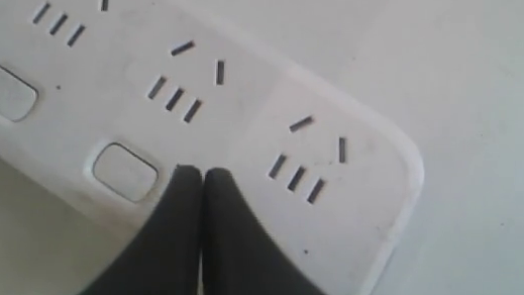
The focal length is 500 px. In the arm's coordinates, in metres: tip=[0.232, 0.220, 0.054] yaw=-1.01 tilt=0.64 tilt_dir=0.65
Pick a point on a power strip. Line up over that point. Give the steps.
Power strip: pixel (27, 33)
Going straight down, the gripper lands at: (210, 237)
Offset right in the image ≈ -0.052 m
Offset up in the image ≈ 0.055 m
Image right, in the arm's axes = (cos(yaw), sin(yaw)) = (cos(-1.01), sin(-1.01)) = (0.532, -0.847)
Image up, in the arm's axes = (-sin(yaw), cos(yaw)) = (0.847, 0.532)
Move = offset right × image right + offset up × image up = -0.052 × (0.532, -0.847) + 0.055 × (0.847, 0.532) = (0.019, 0.073) m
Target = tip + move = (0.232, 0.220) + (0.019, 0.073) = (0.251, 0.293) m
Length of the move = √(0.019² + 0.073²) = 0.075 m
Lined up to begin with (within 0.02 m)? 0.075 ≥ 0.02, so no
